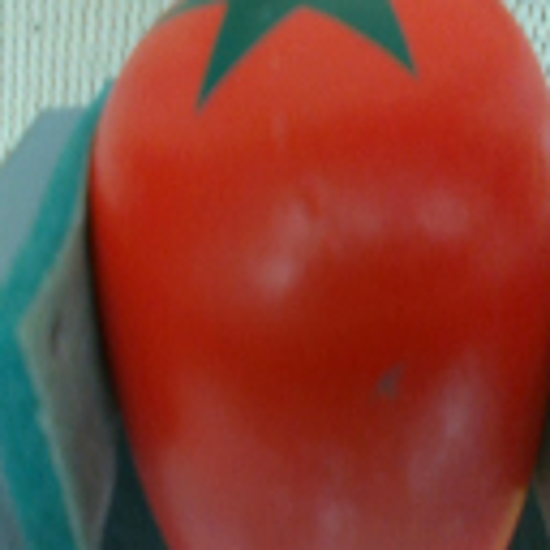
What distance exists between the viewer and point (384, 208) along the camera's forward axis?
51mm

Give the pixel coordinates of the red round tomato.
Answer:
[311, 290]

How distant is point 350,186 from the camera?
0.05 metres

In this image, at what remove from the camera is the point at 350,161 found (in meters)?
0.05

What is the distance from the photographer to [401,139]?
5.2 centimetres

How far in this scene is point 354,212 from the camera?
5.1 cm

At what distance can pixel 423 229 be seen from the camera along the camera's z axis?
0.170 ft
